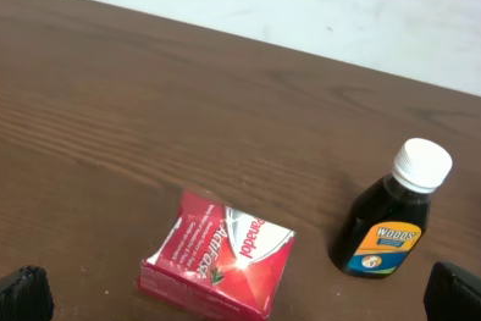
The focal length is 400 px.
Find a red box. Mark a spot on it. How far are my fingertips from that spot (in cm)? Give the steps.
Where the fingertips would meet: at (224, 285), depth ≈ 9.5 cm
Red box: at (216, 263), depth ≈ 24.6 cm
Forward = object depth - fingertip depth = 24.6 - 9.5 = 15.1 cm
Right of the fingertips ≈ -0.7 cm
Down from the fingertips ≈ 4.0 cm
Straight-line distance = √(forward² + right² + down²) = √(15.1² + (-0.7)² + 4.0²) = 15.6 cm
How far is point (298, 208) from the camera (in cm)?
34.4
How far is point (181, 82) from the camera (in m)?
0.480
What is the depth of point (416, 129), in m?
0.477
